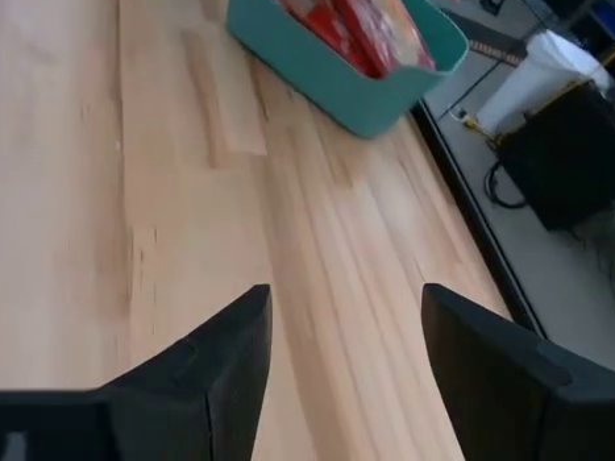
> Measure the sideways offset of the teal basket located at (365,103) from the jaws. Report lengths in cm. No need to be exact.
Something like 5 centimeters right.
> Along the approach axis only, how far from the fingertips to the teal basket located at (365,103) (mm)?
About 393 millimeters, forward only.
